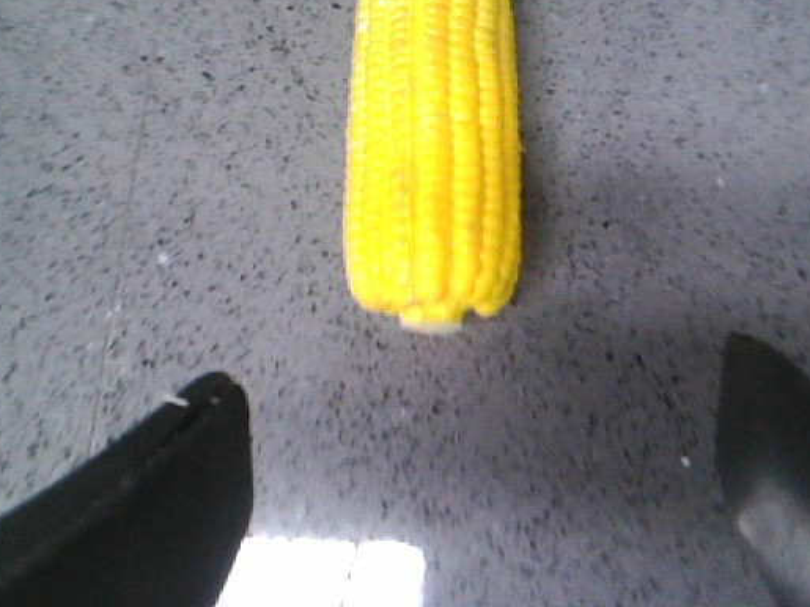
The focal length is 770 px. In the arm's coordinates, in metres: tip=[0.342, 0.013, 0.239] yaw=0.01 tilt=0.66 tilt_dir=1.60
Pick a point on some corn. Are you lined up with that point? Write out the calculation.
Corn: pixel (433, 202)
Going straight down, the gripper lands at: (500, 439)
Error right in the image ≈ -0.015 m
Error up in the image ≈ 0.059 m
Image right, in the arm's axes = (cos(yaw), sin(yaw)) = (cos(0.01), sin(0.01)) = (1.000, 0.010)
Image up, in the arm's axes = (-sin(yaw), cos(yaw)) = (-0.010, 1.000)
Move = error right * image right + error up * image up = -0.015 * (1.000, 0.010) + 0.059 * (-0.010, 1.000) = (-0.016, 0.059) m
Target = tip + move = (0.342, 0.013) + (-0.016, 0.059) = (0.326, 0.072) m
Length of the move = sqrt((-0.016)^2 + 0.059^2) = 0.061 m
Lined up (within 0.02 m)? 0.061 >= 0.02, so no
